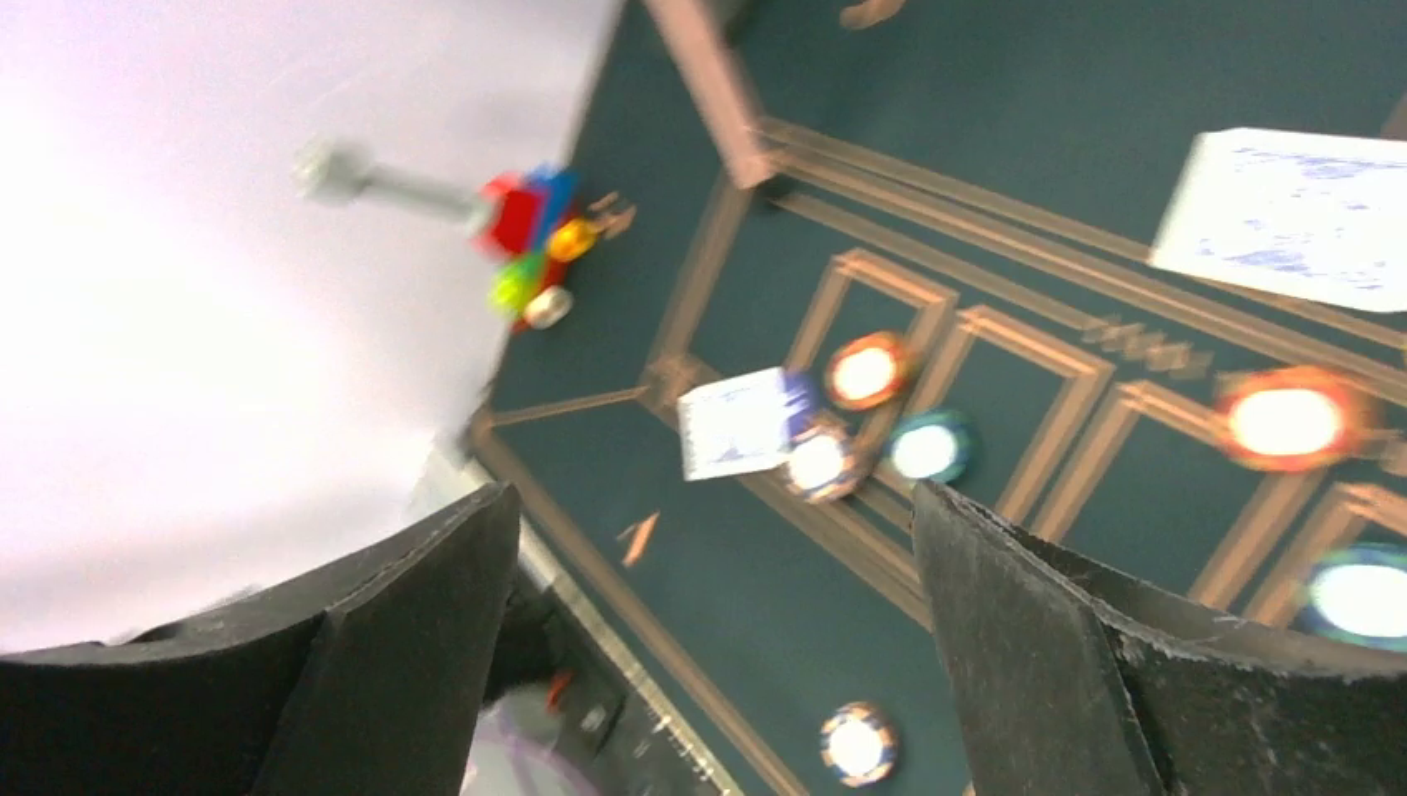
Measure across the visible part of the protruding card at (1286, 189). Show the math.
Physical span ~ 6.8 cm
Edges: (1277, 292), (1291, 133)
Span in pixels = sqrt((1291 - 1277)**2 + (292 - 133)**2) = 160 px
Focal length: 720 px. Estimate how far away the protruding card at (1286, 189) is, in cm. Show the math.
Depth = focal length * physical span / span in pixels = 720 * 6.8 / 160 = 30.6 cm
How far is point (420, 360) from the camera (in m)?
0.744
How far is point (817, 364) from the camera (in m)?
0.466
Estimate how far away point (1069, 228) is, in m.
0.365
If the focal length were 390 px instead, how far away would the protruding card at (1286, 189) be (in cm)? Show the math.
Depth = focal length * physical span / span in pixels = 390 * 6.8 / 160 = 16.6 cm
